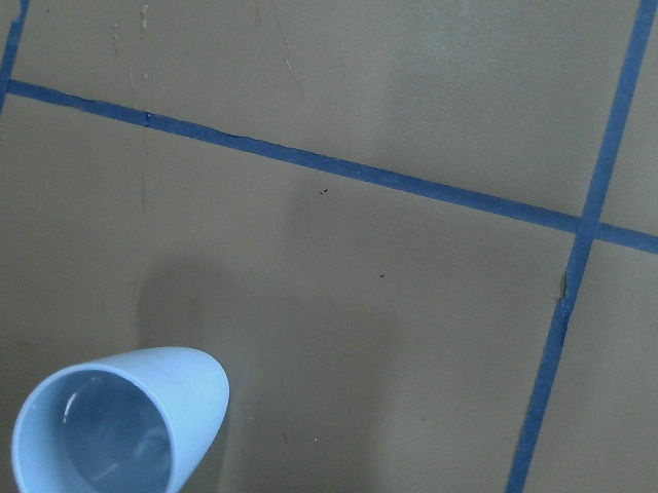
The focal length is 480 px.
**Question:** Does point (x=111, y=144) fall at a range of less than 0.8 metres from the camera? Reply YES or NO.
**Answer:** YES.

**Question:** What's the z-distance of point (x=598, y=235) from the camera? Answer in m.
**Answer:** 0.279 metres.

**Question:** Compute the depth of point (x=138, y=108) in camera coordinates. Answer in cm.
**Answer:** 31.7 centimetres.

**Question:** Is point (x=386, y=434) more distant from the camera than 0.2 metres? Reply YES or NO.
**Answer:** YES.

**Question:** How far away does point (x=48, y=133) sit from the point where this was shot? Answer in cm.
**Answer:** 32.4 centimetres.

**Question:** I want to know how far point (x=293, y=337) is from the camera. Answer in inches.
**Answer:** 11.8 inches.

